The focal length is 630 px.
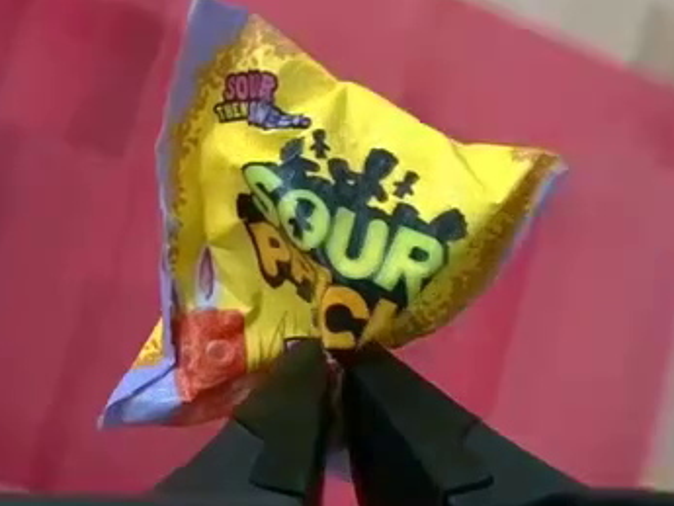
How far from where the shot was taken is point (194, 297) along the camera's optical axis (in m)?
0.113

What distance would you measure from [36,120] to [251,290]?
13.9cm

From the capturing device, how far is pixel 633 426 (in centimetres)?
27.2

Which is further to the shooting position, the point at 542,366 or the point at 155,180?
the point at 542,366

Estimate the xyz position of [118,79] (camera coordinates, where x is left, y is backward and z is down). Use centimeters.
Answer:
(7.6, -21.4, -6.0)

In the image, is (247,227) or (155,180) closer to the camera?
(247,227)

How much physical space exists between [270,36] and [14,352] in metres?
0.149

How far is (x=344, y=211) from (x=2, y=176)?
0.503 ft

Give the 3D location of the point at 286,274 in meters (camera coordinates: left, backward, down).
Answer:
(0.009, -0.105, 0.004)

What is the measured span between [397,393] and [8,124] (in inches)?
7.04

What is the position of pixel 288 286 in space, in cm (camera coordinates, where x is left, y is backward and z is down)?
(0.8, -10.6, 0.6)

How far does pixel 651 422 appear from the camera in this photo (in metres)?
0.275

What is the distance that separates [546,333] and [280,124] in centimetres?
18.8

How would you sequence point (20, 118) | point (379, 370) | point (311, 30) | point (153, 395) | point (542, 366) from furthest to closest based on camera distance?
point (542, 366) → point (311, 30) → point (20, 118) → point (153, 395) → point (379, 370)

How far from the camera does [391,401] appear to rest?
80 millimetres

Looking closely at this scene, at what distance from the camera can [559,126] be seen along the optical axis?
0.873 ft

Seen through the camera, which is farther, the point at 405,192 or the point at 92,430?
the point at 92,430

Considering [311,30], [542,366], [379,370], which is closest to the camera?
[379,370]

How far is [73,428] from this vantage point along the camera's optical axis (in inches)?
8.08

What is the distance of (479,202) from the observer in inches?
3.94

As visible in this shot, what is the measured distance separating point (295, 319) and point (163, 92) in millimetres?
143

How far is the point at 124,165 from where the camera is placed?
21.4 centimetres

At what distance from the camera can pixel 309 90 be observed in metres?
0.108
